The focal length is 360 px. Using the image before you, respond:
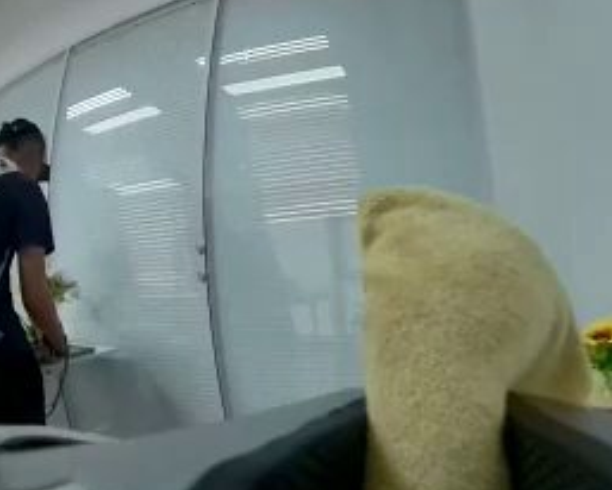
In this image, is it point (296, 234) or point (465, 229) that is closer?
point (465, 229)

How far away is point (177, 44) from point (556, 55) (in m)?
1.619

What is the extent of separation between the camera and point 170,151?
1567mm

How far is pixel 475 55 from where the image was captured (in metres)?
1.069

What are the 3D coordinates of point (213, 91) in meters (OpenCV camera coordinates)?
(-0.415, -0.625, 1.504)

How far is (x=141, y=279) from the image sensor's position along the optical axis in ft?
5.281

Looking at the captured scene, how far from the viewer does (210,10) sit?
1.546m

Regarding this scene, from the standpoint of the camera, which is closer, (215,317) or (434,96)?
(434,96)

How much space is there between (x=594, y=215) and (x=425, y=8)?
1.014m

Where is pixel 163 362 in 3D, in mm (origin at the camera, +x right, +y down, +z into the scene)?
(-613, 485, 1560)

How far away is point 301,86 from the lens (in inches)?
53.04

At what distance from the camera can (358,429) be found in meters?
0.094

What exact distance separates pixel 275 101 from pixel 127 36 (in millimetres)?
1045

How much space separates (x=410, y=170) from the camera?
117.3 cm

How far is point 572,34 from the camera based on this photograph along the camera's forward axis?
2.342ft

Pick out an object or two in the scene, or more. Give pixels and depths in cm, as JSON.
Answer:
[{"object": "cloth", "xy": [444, 393], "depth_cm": 8.7}]

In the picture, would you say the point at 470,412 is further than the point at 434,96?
No

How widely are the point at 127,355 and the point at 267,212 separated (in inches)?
37.05
